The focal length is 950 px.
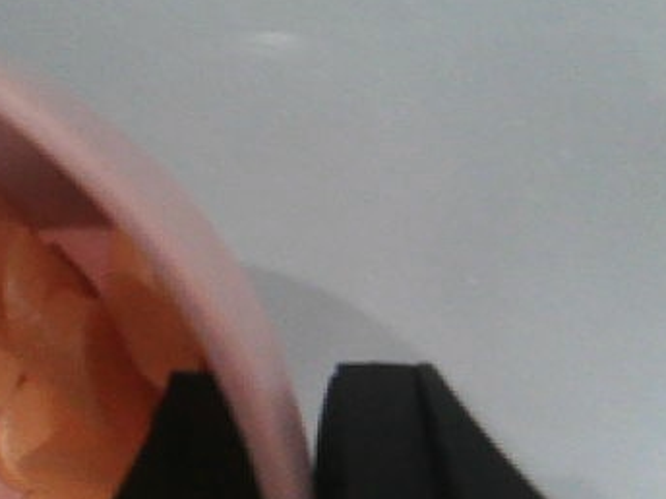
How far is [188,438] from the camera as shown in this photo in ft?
0.33

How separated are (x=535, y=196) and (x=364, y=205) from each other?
0.104ft

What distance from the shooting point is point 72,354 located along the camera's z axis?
138 mm

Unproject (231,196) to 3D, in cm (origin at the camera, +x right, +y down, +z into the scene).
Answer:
(-2.0, -1.1, 18.9)

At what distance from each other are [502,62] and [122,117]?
7.6cm

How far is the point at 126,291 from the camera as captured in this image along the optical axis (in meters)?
0.14

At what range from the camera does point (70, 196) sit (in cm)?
13.5

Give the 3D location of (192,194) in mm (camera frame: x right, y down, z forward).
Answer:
(-28, -11, 190)

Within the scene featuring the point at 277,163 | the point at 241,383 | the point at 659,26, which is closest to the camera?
the point at 241,383

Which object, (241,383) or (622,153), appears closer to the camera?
(241,383)

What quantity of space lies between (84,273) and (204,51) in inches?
2.48

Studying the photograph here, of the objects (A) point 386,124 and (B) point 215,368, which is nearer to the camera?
(B) point 215,368

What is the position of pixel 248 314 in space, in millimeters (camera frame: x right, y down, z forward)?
(-13, 10, 143)

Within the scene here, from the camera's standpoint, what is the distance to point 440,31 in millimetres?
174

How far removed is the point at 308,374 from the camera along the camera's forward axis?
192 millimetres

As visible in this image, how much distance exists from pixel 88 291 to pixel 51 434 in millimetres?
25

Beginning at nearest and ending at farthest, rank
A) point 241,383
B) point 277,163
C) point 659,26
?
point 241,383
point 659,26
point 277,163

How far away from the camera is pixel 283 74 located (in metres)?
0.18

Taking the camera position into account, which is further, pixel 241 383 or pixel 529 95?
pixel 529 95

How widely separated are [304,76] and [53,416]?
0.256 ft

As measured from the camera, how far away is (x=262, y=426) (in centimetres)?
10.1

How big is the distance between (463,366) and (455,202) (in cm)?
3.2

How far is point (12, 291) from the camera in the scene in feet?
0.45
